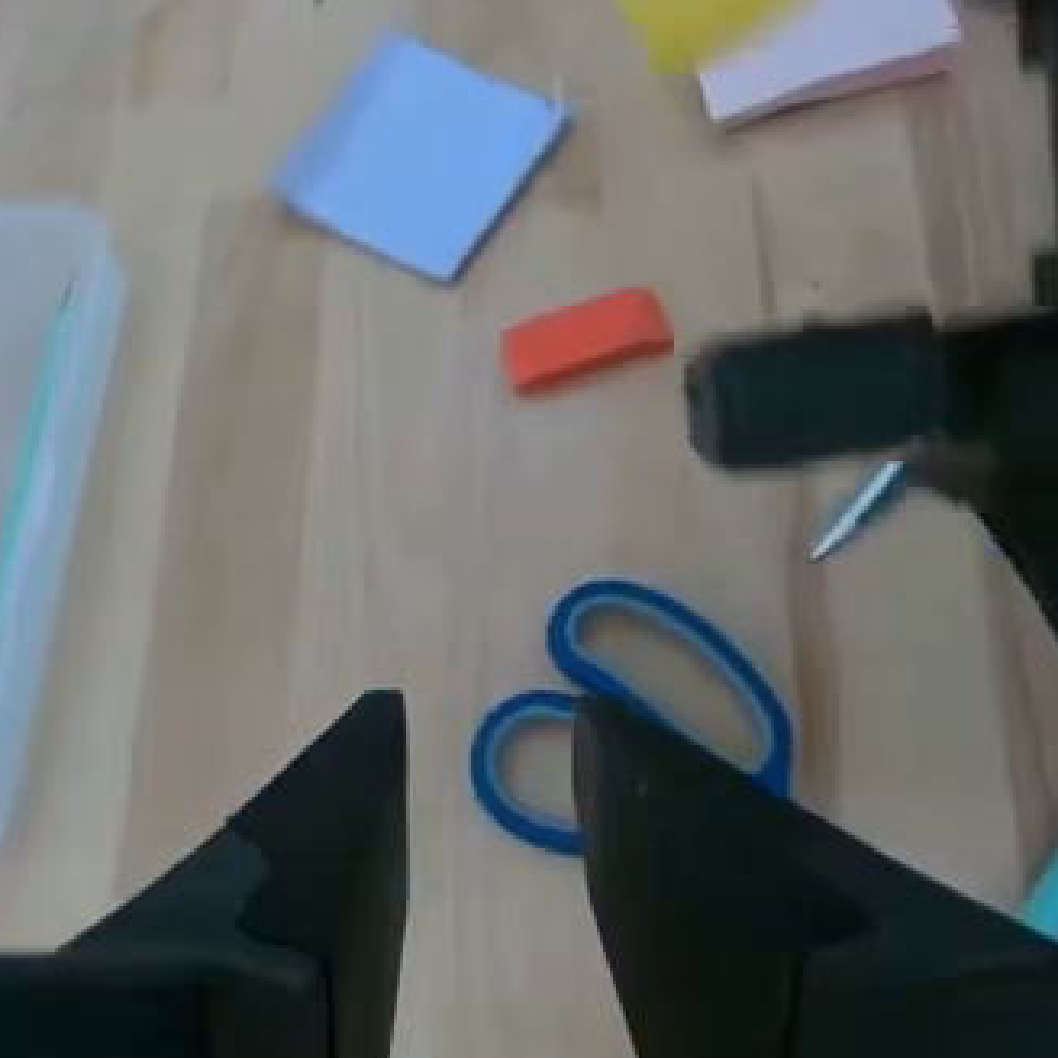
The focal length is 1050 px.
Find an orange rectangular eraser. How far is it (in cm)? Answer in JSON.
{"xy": [608, 330], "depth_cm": 31.4}
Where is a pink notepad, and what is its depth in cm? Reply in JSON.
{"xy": [866, 40], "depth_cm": 32.5}
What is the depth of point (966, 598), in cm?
26.8
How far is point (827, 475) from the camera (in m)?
0.289
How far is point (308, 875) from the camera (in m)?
0.068
